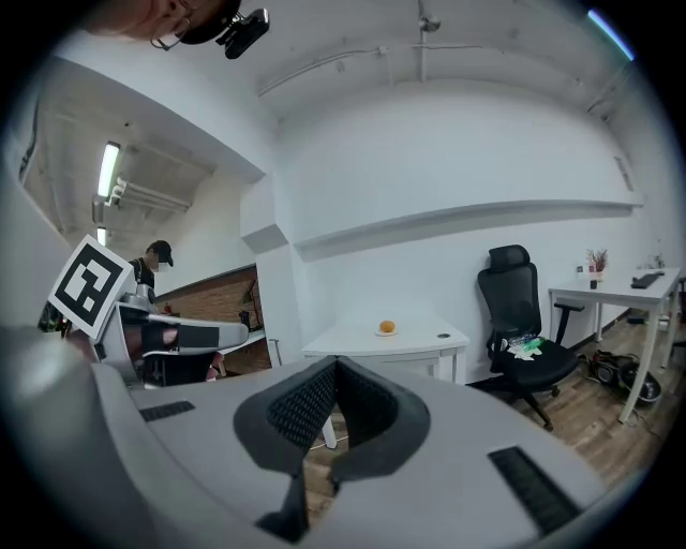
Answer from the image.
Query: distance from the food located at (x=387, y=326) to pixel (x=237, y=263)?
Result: Close to 1570 mm.
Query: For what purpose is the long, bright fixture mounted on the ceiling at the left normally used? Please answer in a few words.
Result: Lighting the room
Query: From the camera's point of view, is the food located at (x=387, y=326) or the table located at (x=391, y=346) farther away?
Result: The food is more distant.
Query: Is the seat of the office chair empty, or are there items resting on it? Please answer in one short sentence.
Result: There are items resting on the seat of the office chair.
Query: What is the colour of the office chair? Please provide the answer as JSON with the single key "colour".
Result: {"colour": "black"}
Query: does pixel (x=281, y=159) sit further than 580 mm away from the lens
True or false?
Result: true
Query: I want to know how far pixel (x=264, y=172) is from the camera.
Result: 1188 mm, roughly.
